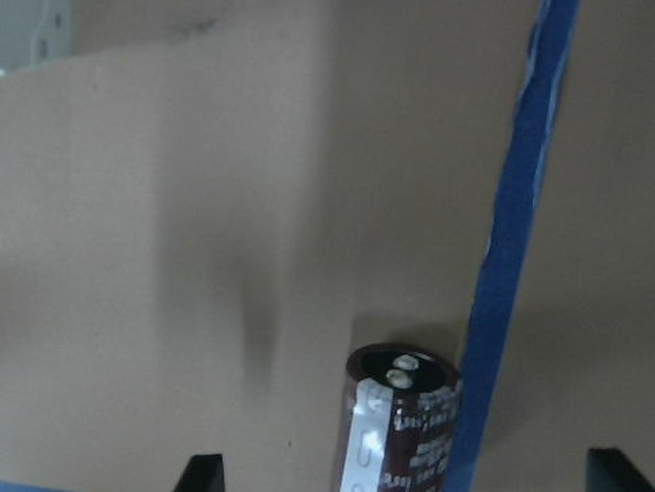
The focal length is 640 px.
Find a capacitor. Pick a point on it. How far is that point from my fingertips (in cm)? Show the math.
Where the fingertips would meet: pixel (400, 471), depth ≈ 16.0 cm
Capacitor: pixel (400, 388), depth ≈ 15.6 cm
Forward = object depth - fingertip depth = 15.6 - 16.0 = -0.4 cm
Right of the fingertips ≈ 0.0 cm
Down from the fingertips ≈ -2.2 cm
Total distance = √(forward² + right² + down²) = √((-0.4)² + 0.0² + (-2.2)²) = 2.2 cm
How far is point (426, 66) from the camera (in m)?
0.157
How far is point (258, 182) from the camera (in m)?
0.167
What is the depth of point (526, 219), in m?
0.166
